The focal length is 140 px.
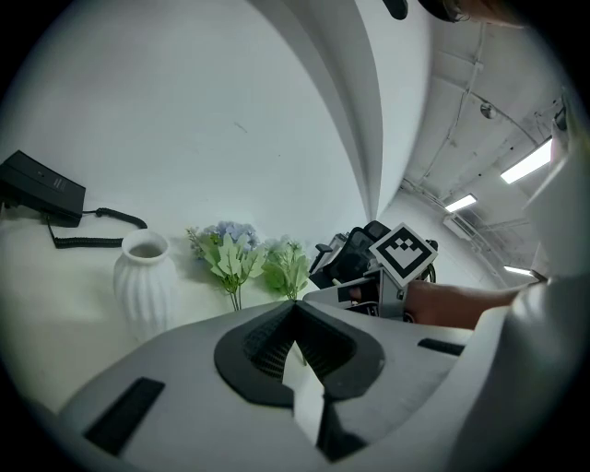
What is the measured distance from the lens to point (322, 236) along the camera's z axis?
53.49 inches

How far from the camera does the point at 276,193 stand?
0.567 m

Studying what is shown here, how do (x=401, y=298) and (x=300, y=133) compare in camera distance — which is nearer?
(x=401, y=298)

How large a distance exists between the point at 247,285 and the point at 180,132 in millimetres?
372

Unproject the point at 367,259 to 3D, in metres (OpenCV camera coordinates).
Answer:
(0.663, 0.236, 1.168)

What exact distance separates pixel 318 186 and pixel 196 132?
2.110ft

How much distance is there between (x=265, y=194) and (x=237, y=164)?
0.177 m

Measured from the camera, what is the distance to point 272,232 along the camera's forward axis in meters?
0.721

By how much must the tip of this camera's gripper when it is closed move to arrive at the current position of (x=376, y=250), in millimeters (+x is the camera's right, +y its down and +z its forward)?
(95, -32, 49)

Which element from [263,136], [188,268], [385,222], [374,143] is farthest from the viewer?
[385,222]

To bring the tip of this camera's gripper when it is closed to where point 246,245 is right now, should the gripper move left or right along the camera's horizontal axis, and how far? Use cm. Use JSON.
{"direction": "left", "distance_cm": 10.3}

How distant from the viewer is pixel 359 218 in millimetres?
2252

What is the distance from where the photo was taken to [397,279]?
130 mm

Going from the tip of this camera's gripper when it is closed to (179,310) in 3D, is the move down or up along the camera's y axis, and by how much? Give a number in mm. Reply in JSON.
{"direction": "down", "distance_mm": 53}

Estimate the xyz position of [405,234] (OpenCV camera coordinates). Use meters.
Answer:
(0.142, 0.001, 0.151)

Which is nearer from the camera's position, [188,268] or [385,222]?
[188,268]

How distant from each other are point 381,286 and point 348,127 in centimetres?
81.0

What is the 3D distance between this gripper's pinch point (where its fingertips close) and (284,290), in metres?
0.190

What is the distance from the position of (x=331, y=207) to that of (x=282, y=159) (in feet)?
2.344

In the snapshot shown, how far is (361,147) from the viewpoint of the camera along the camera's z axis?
838 mm

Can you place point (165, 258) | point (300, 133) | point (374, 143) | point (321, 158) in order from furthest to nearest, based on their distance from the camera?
1. point (374, 143)
2. point (321, 158)
3. point (300, 133)
4. point (165, 258)

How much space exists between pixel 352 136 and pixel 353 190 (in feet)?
2.005

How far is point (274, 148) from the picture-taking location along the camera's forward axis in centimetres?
42.7

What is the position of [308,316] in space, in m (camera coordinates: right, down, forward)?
(0.009, 0.055, 0.084)

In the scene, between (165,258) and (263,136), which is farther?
(263,136)

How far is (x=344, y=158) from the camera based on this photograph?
0.776 meters

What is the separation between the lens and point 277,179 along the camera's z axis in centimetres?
52.4
